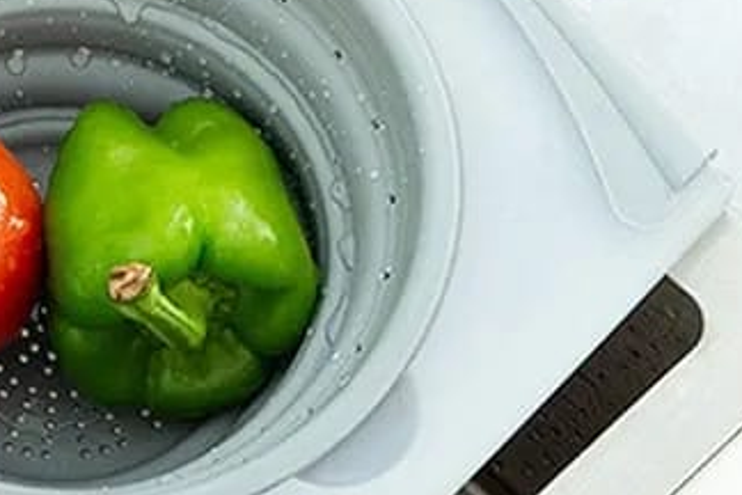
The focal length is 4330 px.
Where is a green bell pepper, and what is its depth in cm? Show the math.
Position in the image: (172, 260)
Endpoints: (161, 115), (193, 418)
Span in the image = sqrt((193 - 161)**2 + (418 - 115)**2) = 305 px
Actual span ~ 8.7 cm
Distance = focal length * actual span / span in the image = 4330 * 8.7 / 305 = 123.5 cm
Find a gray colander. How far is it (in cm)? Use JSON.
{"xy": [24, 67], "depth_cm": 131.1}
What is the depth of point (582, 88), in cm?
123.1
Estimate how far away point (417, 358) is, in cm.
121.2
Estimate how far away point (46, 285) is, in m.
1.279
